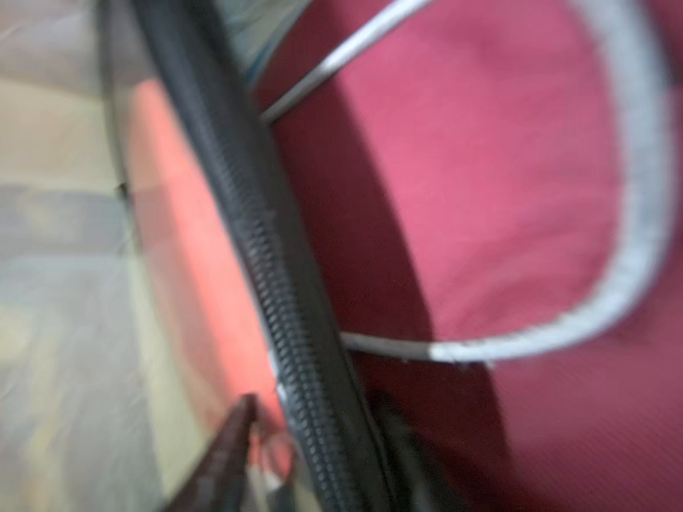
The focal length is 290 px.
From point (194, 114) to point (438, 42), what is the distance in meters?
0.057

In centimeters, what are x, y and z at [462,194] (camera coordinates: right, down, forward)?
(2.7, -1.3, 6.8)

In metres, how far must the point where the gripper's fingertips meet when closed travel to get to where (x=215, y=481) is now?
0.043

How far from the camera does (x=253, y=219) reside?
67 millimetres

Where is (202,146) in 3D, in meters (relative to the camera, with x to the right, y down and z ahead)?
(-0.033, -0.025, 0.066)

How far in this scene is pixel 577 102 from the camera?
0.174 ft

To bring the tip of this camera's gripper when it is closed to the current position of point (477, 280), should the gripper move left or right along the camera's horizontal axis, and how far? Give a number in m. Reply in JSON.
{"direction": "right", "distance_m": 0.041}

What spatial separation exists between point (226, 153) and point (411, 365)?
0.254 feet

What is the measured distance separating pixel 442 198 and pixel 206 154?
5.7 cm

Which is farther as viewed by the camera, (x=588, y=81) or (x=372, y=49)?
(x=372, y=49)

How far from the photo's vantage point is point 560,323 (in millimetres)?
62

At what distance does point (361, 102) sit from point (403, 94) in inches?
0.47

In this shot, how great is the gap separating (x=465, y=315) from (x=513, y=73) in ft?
0.167

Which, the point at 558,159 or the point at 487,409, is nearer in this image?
the point at 558,159

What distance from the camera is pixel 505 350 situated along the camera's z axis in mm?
72

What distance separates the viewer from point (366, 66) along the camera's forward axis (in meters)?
0.075

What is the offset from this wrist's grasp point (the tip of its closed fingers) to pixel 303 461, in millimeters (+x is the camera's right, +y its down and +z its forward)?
(0, -5, -28)

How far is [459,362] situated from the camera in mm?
82

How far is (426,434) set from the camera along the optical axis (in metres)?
0.093

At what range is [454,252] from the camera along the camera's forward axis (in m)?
0.074

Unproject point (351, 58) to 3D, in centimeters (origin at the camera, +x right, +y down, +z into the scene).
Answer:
(0.2, -4.9, 7.7)

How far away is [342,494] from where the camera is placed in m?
0.063

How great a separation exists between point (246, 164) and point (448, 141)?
4.7cm
